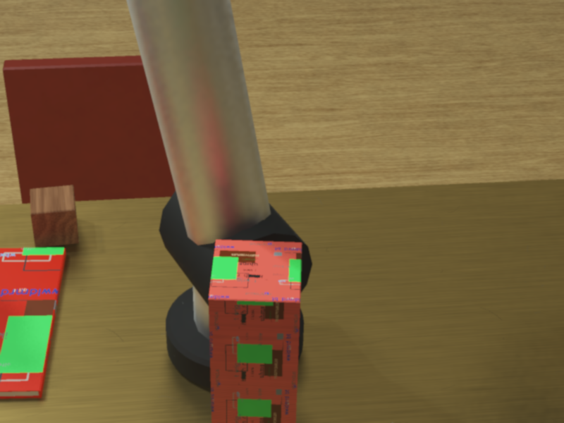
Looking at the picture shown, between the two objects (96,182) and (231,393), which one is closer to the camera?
(231,393)

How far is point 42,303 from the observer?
1.132 metres

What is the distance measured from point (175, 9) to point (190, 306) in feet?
1.187

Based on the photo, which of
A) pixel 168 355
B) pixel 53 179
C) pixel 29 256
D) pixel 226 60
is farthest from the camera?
pixel 53 179

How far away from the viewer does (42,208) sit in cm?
119.8

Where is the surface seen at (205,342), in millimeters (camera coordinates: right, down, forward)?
(-71, 121, 1055)

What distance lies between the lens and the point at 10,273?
3.834 feet

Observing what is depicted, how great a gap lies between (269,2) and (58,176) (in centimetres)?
135.3

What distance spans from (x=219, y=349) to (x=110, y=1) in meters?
2.915

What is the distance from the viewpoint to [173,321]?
3.534 feet

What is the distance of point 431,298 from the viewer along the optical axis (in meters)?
1.164

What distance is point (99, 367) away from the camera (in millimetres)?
1075

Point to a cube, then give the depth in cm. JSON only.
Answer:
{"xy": [53, 216], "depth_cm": 119.7}

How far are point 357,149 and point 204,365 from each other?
1991mm

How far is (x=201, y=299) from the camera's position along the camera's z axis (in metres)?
1.036

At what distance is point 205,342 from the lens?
41.49 inches

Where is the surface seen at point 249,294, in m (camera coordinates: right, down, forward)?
(-0.024, 0.063, 0.857)

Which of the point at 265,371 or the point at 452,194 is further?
the point at 452,194
